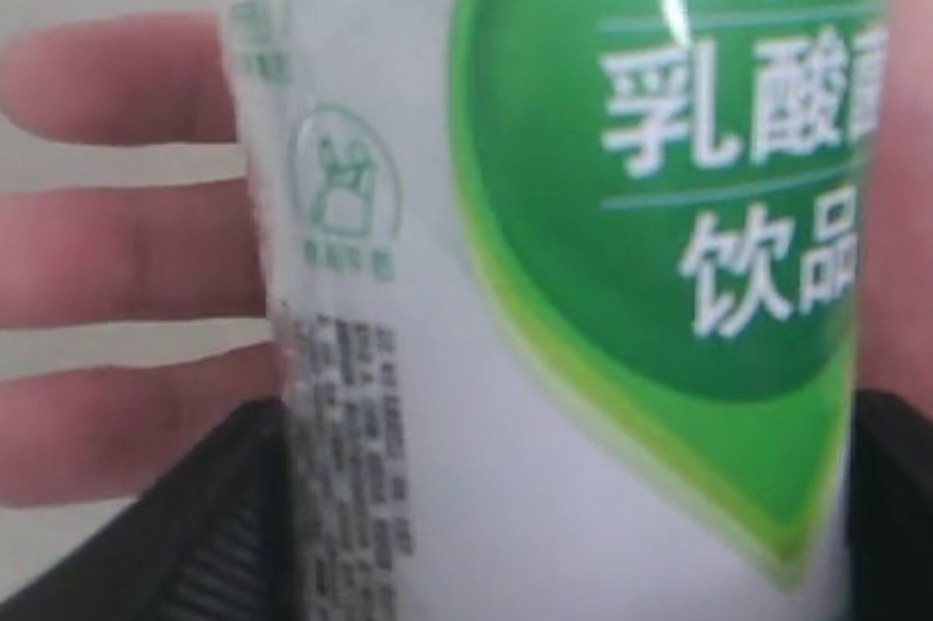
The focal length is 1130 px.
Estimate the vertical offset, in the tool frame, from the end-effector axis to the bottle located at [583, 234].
Up by 40 mm.

